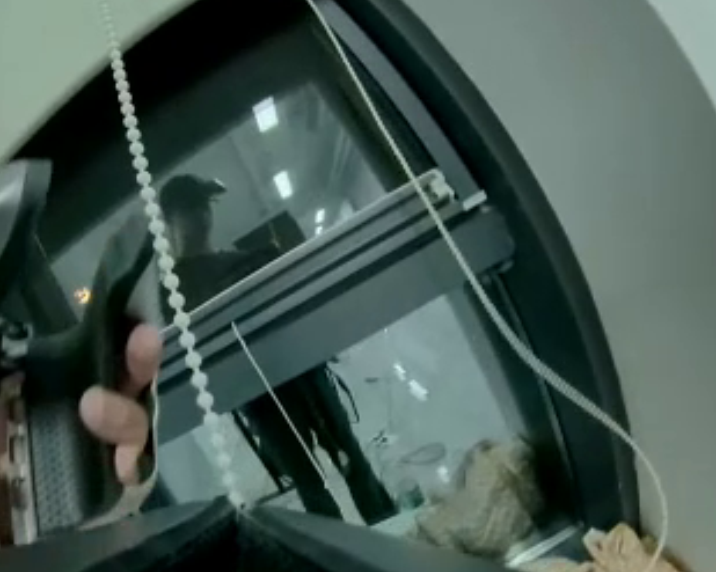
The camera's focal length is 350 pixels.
- distance between the surface at (x=262, y=235) and the surface at (x=191, y=140): 18 centimetres
- depth of the surface at (x=457, y=237): 44 centimetres
- spatial distance the surface at (x=455, y=221) to the surface at (x=313, y=45): 31 centimetres
- further back: the surface at (x=510, y=489) or the surface at (x=262, y=235): the surface at (x=510, y=489)
- distance the surface at (x=457, y=237) to the surface at (x=256, y=184): 26 centimetres
